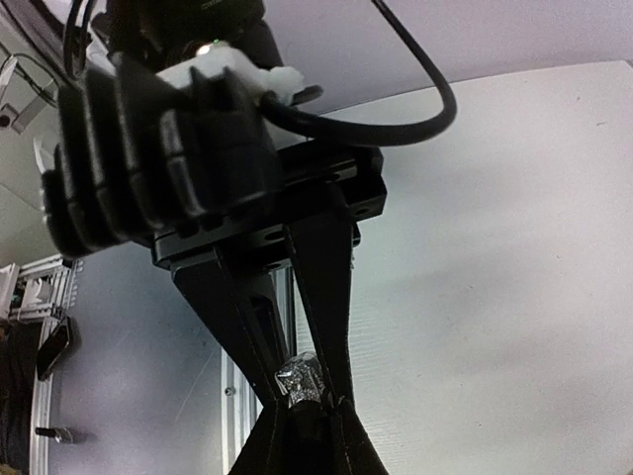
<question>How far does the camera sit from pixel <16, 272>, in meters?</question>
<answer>0.67 m</answer>
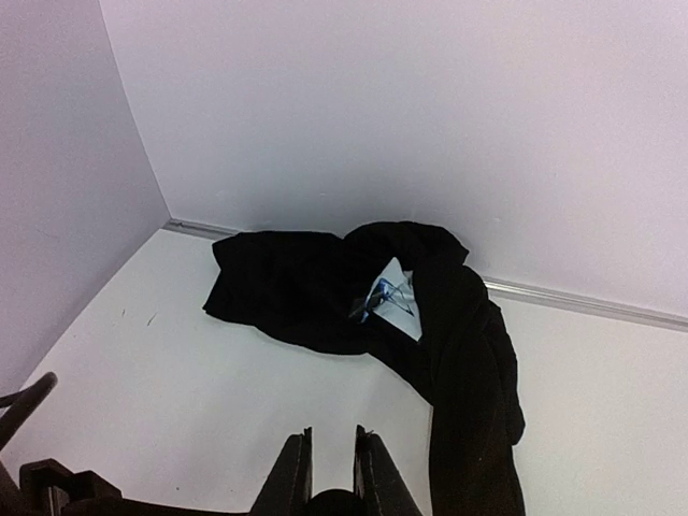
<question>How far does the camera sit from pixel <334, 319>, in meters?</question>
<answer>0.44 m</answer>
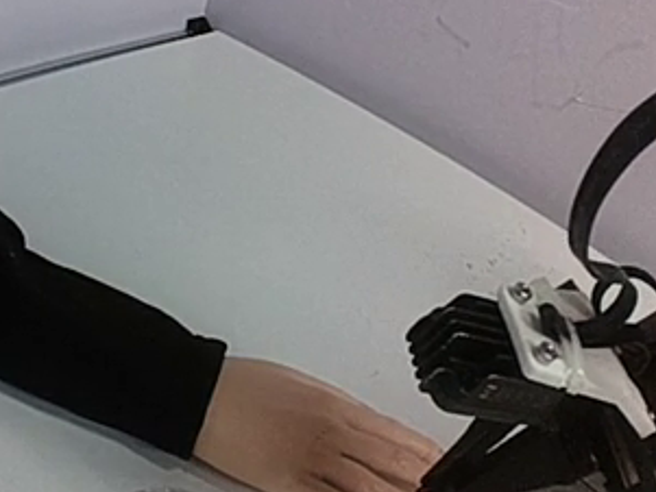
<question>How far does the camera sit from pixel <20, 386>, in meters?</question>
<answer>0.35 m</answer>
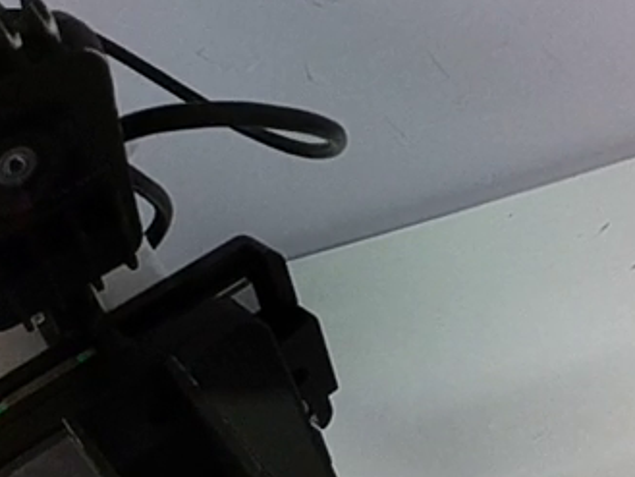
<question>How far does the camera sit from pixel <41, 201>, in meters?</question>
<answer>0.10 m</answer>
